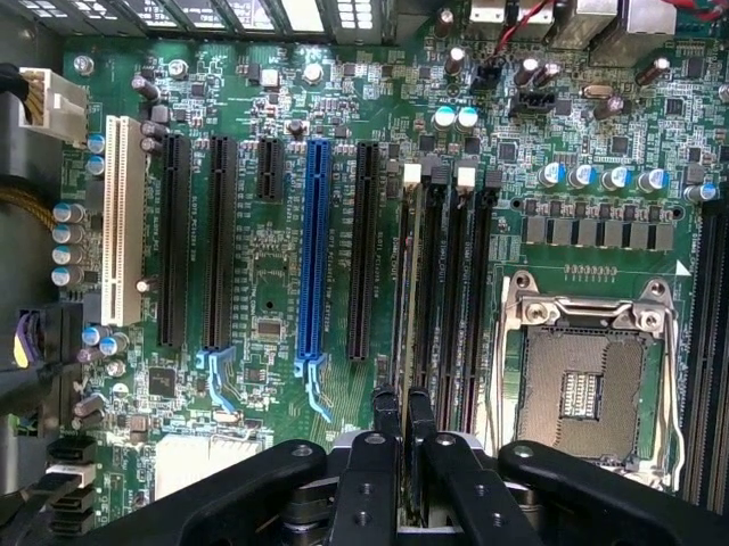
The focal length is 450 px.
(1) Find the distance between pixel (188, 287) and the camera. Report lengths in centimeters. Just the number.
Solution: 19.6
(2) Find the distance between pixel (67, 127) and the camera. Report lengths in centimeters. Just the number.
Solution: 18.3
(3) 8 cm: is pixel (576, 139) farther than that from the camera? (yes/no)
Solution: yes
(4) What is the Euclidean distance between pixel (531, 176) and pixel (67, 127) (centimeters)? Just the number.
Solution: 19.3
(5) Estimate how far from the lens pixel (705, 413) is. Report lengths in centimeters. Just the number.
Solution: 18.6
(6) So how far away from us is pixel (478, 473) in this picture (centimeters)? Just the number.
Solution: 9.2
